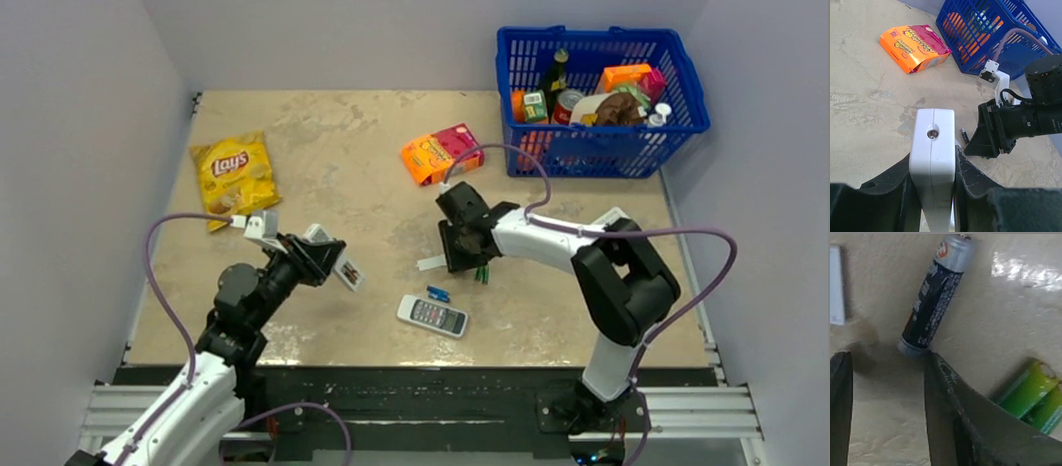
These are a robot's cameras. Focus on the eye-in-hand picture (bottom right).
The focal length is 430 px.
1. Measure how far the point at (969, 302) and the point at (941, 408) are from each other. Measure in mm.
53 millimeters
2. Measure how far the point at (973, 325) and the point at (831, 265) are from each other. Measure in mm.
50 millimeters
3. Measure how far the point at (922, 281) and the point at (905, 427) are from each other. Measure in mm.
61 millimeters
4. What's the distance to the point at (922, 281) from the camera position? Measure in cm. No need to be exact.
14 centimeters
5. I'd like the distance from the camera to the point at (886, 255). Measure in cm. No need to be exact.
13 centimeters
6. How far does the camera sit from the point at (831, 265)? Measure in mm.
131 millimeters
